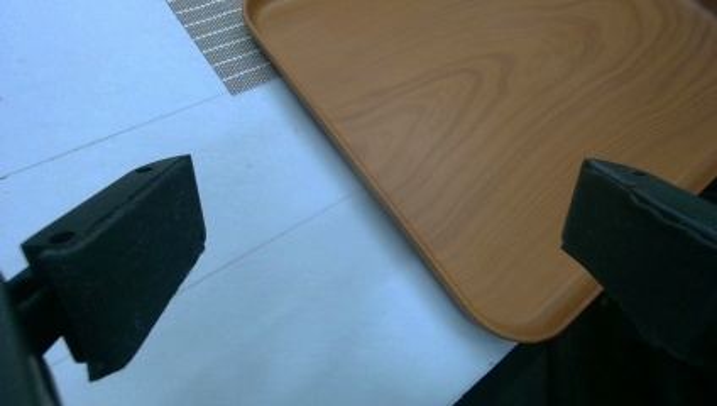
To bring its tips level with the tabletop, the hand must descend 8 cm.
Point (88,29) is 0 cm above the tabletop.
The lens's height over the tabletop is 17 cm.
